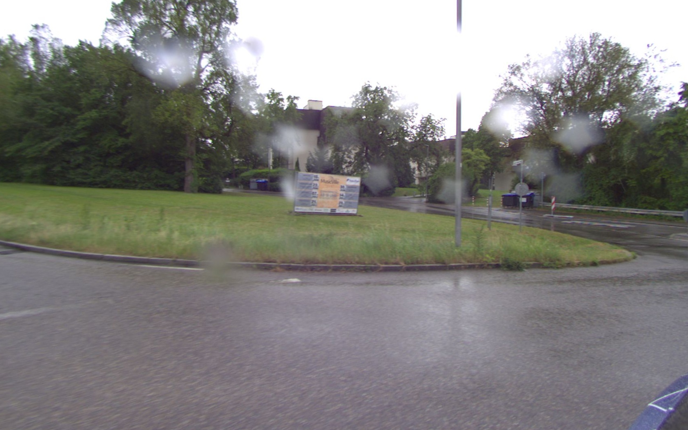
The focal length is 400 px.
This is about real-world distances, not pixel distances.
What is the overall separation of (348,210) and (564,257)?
11.1m

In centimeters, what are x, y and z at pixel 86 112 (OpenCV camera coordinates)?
(-2363, -907, 3654)

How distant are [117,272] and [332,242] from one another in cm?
415

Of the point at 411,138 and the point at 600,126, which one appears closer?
the point at 600,126

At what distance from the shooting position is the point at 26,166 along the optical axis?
124ft

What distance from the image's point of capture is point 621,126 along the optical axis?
30.6 m

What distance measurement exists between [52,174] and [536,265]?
4437 cm

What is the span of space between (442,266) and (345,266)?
213 cm

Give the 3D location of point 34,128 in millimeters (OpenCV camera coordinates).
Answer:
(-28900, -7753, 37097)

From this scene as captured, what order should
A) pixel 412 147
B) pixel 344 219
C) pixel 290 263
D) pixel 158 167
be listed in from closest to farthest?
pixel 290 263, pixel 344 219, pixel 158 167, pixel 412 147

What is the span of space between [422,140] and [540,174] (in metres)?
14.7

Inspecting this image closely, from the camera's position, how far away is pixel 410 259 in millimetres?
8457

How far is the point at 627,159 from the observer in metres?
30.7

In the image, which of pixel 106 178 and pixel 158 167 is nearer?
pixel 106 178

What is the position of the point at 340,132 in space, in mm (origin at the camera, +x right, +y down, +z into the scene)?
(-397, -10157, 51787)

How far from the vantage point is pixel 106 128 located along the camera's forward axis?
4003cm

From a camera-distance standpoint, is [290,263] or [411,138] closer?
[290,263]

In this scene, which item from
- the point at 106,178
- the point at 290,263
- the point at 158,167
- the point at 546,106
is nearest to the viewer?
the point at 290,263

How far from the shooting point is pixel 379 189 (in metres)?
50.9

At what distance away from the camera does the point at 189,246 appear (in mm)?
8228

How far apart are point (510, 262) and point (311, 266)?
447 centimetres

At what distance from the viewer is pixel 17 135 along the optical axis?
1650 inches

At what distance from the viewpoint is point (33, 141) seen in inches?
1516
